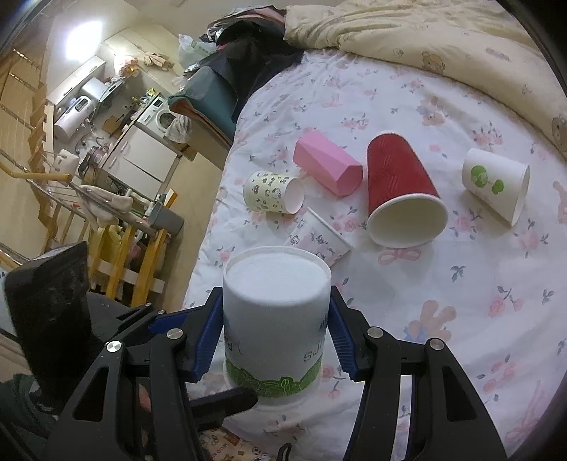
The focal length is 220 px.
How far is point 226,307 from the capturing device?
0.093 meters

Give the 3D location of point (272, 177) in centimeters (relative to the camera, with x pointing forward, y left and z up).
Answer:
(30.4, 0.4, 8.2)

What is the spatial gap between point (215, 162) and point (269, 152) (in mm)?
715

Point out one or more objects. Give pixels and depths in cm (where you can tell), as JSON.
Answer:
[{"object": "cup", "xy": [275, 312], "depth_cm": 8.3}, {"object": "cream quilt", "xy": [443, 39]}]

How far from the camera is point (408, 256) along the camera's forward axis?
0.207 meters

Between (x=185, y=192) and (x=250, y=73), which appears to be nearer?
(x=250, y=73)

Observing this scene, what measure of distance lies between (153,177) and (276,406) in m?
2.710

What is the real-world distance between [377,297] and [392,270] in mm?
34

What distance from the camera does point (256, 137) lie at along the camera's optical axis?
472 millimetres

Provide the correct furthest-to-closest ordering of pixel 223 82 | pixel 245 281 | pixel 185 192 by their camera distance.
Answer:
pixel 185 192, pixel 223 82, pixel 245 281

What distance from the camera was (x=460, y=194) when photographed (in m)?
0.189

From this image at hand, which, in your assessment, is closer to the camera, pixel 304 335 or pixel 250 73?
pixel 304 335

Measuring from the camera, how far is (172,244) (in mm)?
1590

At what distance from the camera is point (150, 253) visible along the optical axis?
1.406 m

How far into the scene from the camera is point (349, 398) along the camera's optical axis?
0.162m

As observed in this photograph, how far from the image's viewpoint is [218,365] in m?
0.265

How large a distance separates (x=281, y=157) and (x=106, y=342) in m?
0.397

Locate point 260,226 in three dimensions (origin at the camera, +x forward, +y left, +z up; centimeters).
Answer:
(35.6, 2.3, 1.6)
